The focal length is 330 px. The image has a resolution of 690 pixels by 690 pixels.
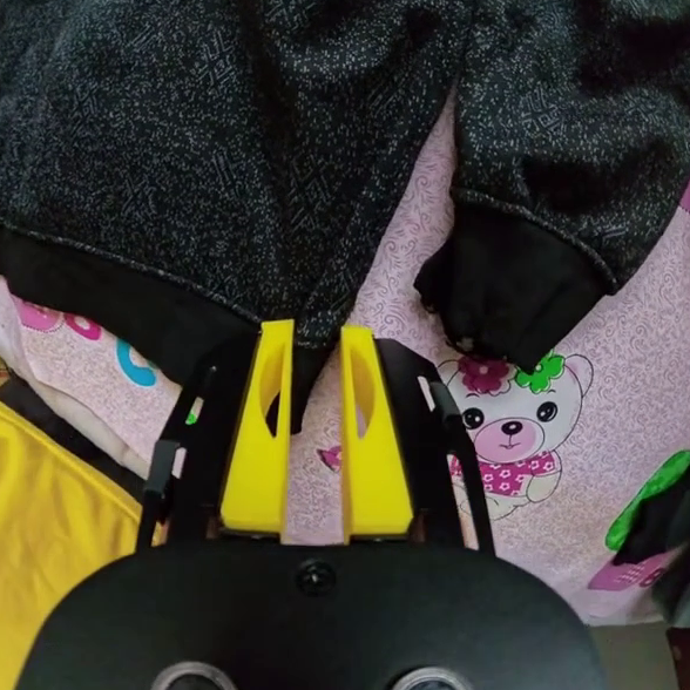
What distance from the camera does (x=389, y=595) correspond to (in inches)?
1.78

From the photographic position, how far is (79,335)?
21.5cm

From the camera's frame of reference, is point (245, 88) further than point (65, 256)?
No

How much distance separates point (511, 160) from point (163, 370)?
0.240m

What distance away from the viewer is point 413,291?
18.6 centimetres

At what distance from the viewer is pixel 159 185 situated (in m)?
0.166

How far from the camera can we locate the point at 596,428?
204 millimetres

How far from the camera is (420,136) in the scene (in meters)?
0.145

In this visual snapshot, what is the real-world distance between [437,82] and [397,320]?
132 mm

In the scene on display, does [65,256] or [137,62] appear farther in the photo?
[65,256]

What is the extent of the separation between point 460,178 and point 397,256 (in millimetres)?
56

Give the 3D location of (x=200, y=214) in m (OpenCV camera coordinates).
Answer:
(-0.084, -0.077, 0.172)

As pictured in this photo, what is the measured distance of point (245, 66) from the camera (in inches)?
5.42

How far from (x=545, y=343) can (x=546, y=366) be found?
0.042 metres

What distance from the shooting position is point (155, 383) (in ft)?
0.736

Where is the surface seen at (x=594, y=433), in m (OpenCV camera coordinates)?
(0.188, 0.068, 0.206)

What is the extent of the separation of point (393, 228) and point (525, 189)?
0.236 ft

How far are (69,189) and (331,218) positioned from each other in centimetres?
19.3

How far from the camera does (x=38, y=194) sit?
16.7 centimetres

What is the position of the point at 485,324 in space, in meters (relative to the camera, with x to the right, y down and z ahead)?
(0.071, -0.010, 0.161)
